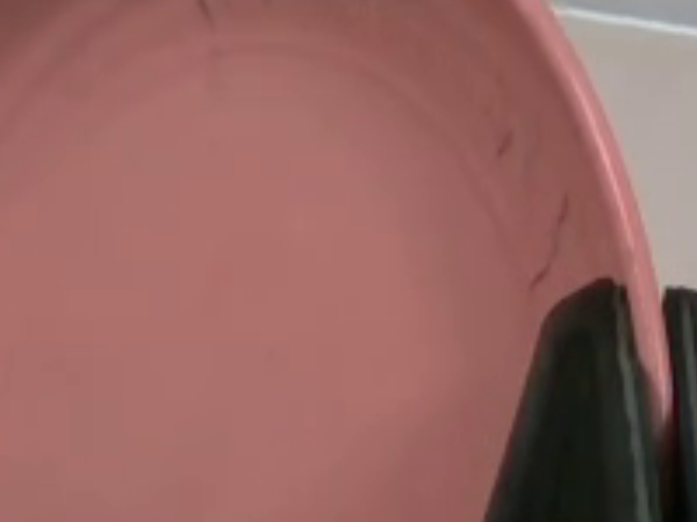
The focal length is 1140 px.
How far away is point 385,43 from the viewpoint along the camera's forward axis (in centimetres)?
17.7

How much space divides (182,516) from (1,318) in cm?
5.6

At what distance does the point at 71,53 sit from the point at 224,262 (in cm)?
4.8

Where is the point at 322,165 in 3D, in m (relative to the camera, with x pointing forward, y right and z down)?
(0.186, -0.003, -0.015)

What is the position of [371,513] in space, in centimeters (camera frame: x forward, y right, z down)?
(17.0, 0.4, 3.8)

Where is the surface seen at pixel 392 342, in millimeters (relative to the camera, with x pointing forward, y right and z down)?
(173, 7, 12)

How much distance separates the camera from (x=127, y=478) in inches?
8.01

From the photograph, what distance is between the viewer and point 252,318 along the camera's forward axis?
0.630 ft

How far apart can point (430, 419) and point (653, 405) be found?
57 mm

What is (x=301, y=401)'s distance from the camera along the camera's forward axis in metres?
0.18

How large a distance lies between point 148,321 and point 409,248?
55 mm

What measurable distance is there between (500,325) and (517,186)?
0.02m

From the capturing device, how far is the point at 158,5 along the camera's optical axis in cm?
20.3

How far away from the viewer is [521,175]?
0.16 metres

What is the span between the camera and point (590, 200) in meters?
0.14

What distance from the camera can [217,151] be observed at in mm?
199

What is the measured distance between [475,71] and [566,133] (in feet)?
0.08

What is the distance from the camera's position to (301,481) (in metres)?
0.18
